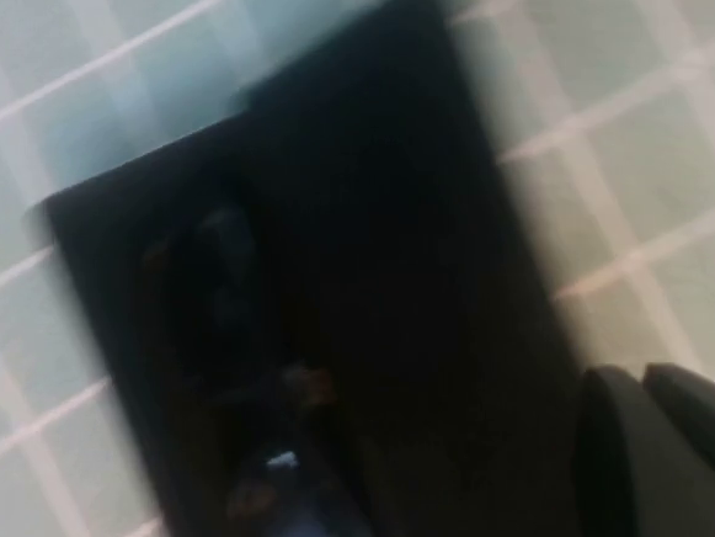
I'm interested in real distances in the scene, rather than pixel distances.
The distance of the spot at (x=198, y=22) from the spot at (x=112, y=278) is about 94 millimetres.
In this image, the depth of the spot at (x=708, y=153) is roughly 257 millimetres.
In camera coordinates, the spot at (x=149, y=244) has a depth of 222 millimetres.
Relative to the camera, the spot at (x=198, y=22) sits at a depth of 255 millimetres.
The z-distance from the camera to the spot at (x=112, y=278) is 222 millimetres.
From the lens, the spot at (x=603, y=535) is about 72 millimetres away.
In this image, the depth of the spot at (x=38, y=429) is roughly 245 millimetres.
